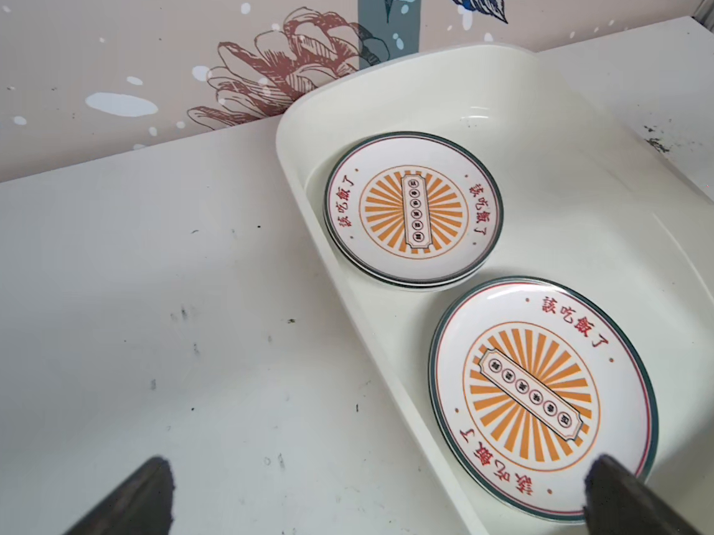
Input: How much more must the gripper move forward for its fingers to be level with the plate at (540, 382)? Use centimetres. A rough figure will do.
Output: It's 20 centimeters.
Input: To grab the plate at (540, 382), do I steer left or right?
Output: Pretty sure it's right.
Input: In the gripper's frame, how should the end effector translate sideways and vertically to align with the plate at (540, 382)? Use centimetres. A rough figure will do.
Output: It's 14 centimeters to the right and 18 centimeters down in the gripper's frame.
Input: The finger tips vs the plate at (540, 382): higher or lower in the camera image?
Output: The finger tips are lower in the camera image.
